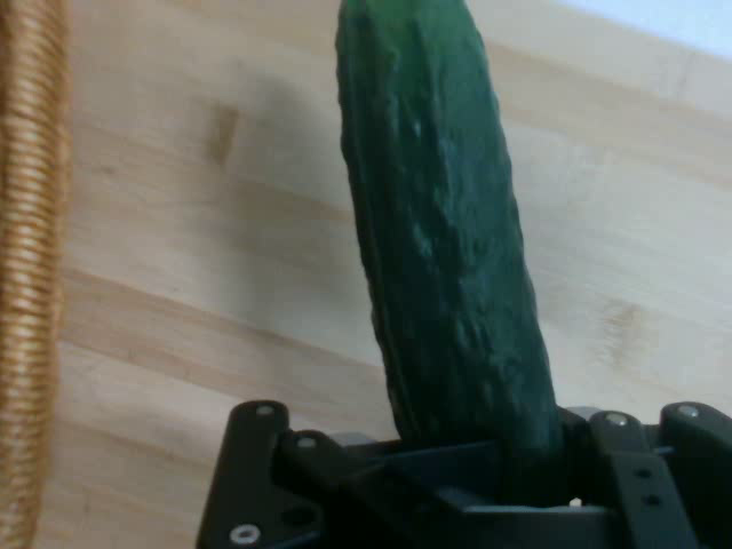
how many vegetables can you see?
there's just one.
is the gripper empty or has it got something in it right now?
it's got something between its jaws.
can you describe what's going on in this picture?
a black gripper at the bottom has a dark green cucumber between its jaws, above a light wooden surface. part of a woven, wicker-like edge shows on the left, and there's a pale bright patch in the top right corner.
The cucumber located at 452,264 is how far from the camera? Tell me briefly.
It's 14.2 cm away.
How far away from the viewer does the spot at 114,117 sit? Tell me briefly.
The depth is 23.6 cm.
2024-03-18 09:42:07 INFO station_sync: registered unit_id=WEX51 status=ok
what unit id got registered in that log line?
WEX51
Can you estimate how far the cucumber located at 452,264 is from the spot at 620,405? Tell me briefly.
Roughly 12.7 cm.
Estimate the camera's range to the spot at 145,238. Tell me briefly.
23.5 cm or so.
